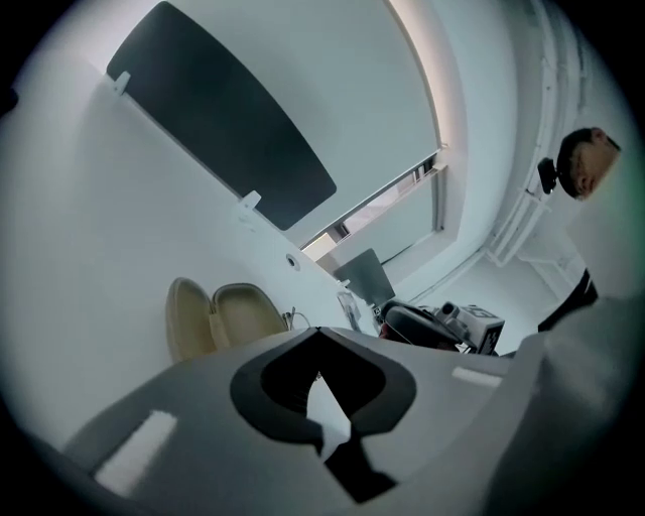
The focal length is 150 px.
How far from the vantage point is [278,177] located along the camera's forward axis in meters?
0.392

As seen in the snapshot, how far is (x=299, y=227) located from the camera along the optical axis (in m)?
0.780

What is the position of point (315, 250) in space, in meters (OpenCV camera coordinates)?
(-0.046, -0.041, 1.010)

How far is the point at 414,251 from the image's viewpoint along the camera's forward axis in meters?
1.363

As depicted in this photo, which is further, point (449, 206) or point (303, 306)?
point (449, 206)

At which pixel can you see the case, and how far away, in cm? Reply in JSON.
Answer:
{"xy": [217, 317], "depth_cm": 16.0}

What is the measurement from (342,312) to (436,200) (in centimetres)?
115.7

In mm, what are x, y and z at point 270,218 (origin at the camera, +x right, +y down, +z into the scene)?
(-170, -125, 472)

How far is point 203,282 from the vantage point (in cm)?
18.6

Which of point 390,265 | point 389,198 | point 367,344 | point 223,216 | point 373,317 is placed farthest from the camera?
point 390,265

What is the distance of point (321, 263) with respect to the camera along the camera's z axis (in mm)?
1050

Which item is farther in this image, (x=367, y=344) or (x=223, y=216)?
(x=223, y=216)

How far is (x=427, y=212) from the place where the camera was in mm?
1089

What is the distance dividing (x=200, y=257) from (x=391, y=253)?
4.685 feet

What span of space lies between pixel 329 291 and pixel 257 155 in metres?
0.537

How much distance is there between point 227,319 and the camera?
0.563 feet

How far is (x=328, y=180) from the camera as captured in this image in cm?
43.7

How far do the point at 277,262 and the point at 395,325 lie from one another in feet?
1.104
